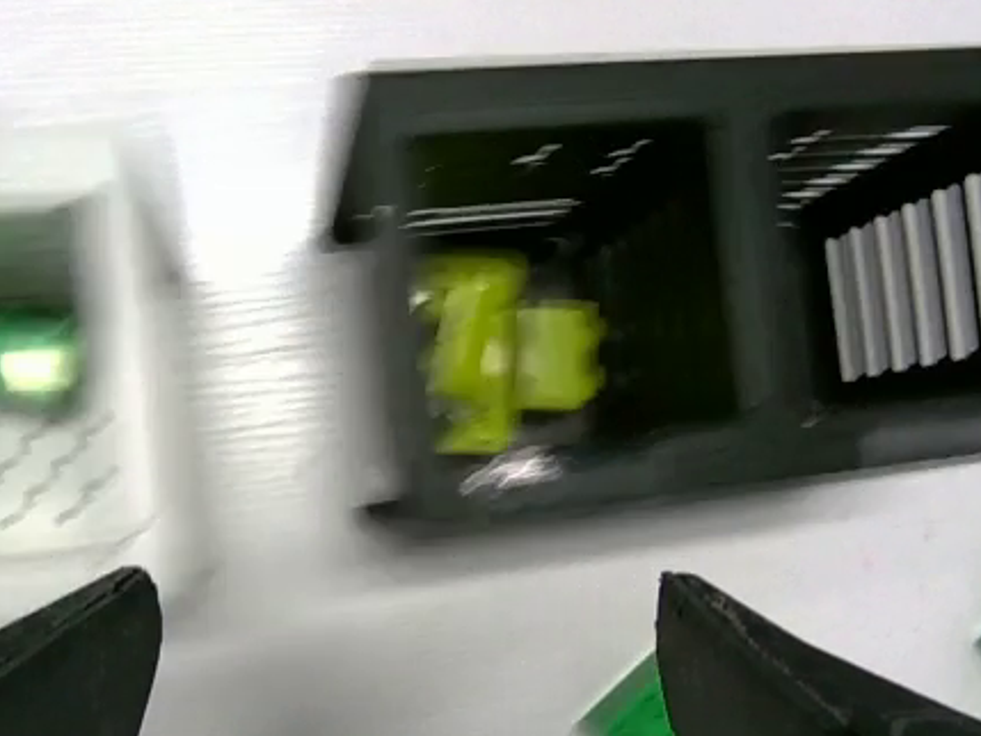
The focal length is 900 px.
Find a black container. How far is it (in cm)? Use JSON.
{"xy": [822, 248], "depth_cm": 31.9}
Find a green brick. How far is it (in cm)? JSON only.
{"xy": [627, 728], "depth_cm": 32.5}
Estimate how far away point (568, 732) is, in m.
0.342
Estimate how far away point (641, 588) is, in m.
0.348
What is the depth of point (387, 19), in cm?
33.0
